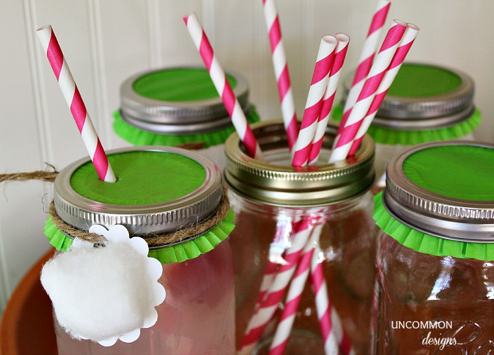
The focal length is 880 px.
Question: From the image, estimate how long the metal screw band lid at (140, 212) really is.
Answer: I'd put the metal screw band lid at (140, 212) at 3 inches.

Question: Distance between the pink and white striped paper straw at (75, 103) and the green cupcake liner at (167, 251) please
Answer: ~3 inches

